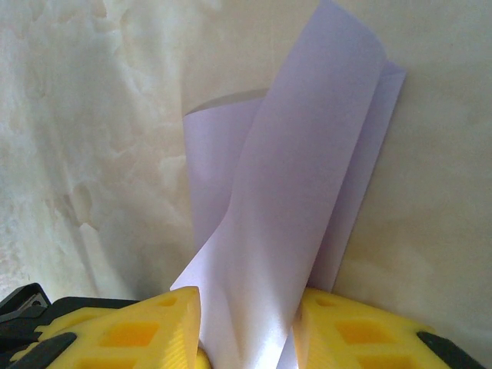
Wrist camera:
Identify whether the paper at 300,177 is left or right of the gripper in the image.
right
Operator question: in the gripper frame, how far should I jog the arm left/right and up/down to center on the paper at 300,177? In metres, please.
right 0.01 / up 0.04
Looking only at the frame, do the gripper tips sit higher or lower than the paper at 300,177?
lower
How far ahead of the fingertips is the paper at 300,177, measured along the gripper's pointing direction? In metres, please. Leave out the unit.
0.01
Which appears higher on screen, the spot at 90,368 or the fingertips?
the fingertips
